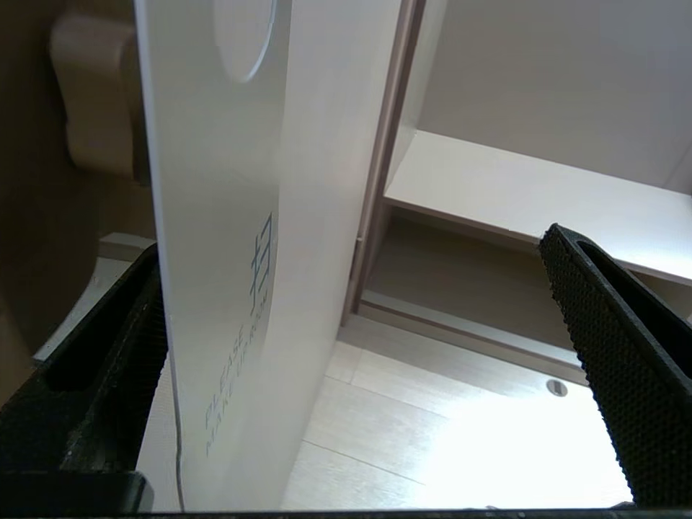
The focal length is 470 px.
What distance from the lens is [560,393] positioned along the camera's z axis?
4.135 ft

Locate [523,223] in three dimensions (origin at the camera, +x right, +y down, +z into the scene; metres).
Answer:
(0.430, -0.087, 1.154)

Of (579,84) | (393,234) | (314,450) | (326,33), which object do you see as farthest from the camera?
(393,234)

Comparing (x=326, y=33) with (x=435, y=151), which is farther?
(x=435, y=151)

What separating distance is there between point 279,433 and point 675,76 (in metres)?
1.316

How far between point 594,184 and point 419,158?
0.502 metres

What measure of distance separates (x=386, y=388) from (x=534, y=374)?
0.426 m

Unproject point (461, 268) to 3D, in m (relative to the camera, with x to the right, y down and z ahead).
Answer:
(0.373, 0.029, 1.531)

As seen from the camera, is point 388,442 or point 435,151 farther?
point 435,151

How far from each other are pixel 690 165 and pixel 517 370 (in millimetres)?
749

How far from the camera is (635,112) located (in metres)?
1.311

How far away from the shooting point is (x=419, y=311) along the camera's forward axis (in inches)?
53.07

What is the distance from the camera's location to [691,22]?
1174 mm

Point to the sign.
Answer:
[216,217]

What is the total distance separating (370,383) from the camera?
119.8 centimetres

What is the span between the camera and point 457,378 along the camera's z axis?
49.11 inches

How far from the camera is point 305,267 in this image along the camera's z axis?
2.017ft

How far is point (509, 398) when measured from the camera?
1.224 metres
